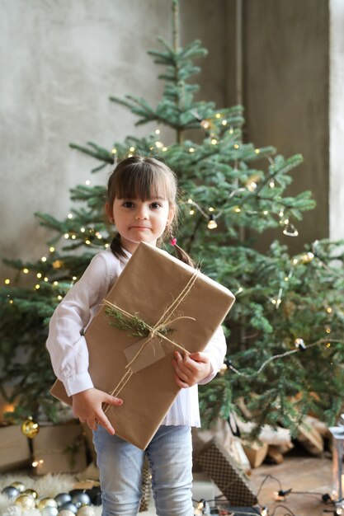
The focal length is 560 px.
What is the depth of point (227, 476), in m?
2.105
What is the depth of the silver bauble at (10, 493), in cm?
211.9
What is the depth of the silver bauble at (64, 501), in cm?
204.3
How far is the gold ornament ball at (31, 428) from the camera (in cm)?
232.8
